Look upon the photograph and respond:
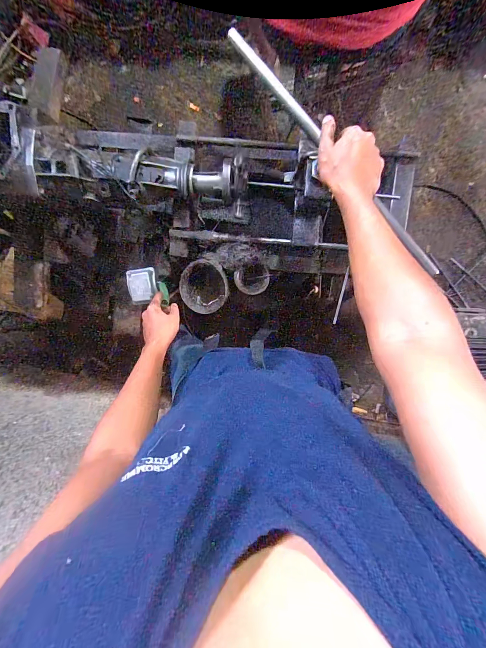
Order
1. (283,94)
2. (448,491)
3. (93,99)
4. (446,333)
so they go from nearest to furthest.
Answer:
(448,491) → (446,333) → (283,94) → (93,99)

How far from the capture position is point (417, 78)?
1204mm

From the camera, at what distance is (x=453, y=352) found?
26.5cm

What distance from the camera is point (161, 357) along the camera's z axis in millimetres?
536

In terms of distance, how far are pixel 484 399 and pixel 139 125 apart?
5.366 feet

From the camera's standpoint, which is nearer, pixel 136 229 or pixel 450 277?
pixel 136 229

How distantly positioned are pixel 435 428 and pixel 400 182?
595 millimetres

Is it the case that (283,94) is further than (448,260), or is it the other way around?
(448,260)

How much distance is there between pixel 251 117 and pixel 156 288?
98.5 centimetres

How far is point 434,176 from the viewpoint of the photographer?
126.4 centimetres

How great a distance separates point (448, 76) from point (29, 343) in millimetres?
2121

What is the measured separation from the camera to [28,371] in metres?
1.27

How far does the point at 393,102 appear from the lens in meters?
1.26

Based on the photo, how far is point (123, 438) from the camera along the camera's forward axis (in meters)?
0.40

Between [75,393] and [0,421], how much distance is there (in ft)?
0.95

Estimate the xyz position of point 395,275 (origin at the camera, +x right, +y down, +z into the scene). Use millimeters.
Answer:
(168, -54, 322)

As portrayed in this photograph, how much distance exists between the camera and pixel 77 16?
1239mm

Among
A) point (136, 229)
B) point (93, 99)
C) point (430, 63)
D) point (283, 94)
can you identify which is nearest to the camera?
point (283, 94)

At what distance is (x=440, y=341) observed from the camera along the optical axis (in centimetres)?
27.0

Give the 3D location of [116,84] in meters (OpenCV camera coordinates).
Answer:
(-0.567, -1.074, 1.312)

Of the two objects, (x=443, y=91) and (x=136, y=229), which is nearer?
(x=136, y=229)

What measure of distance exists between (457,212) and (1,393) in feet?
6.62

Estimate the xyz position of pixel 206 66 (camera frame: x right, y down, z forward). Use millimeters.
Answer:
(-159, -1114, 1262)
